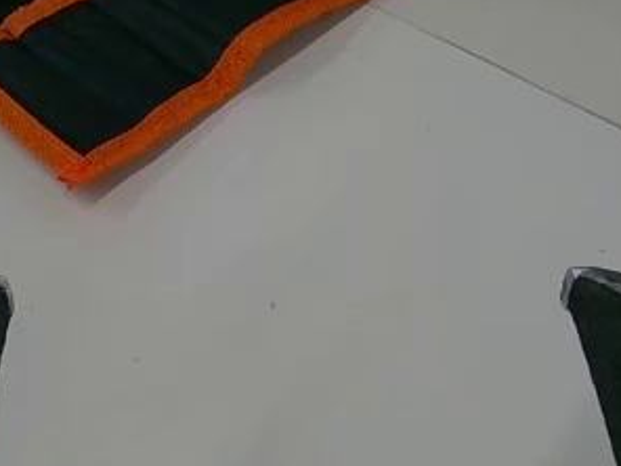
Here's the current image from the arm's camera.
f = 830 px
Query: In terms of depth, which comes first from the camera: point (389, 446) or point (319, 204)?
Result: point (389, 446)
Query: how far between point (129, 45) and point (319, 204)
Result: 3.4 inches
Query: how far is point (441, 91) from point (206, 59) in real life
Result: 2.9 inches
